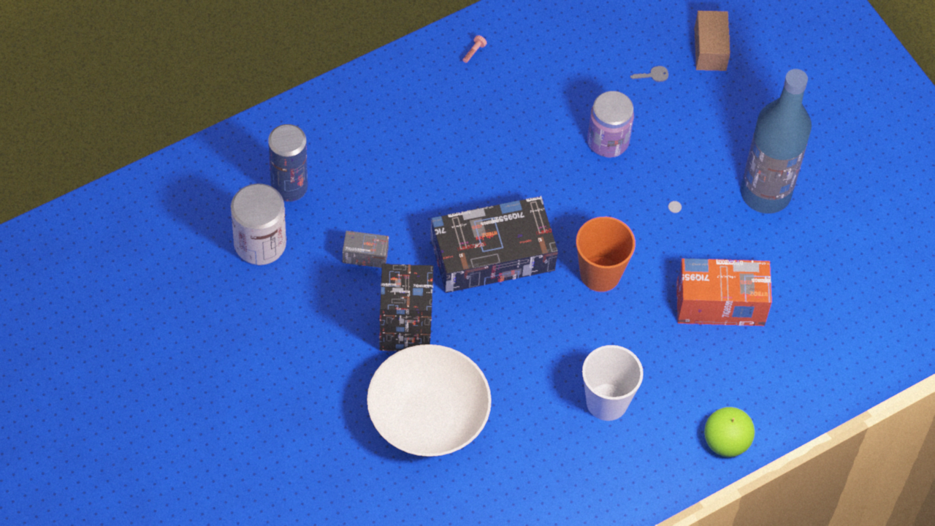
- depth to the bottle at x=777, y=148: 359 cm
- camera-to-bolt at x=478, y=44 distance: 385 cm
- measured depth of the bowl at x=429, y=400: 358 cm
